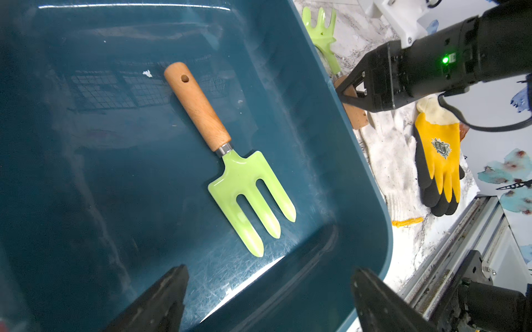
Expressed in the hand's own frame, the displacement to the green hand rake seen at 230,160 is 4.0 cm to the left, 0.6 cm up and 11.8 cm forward.
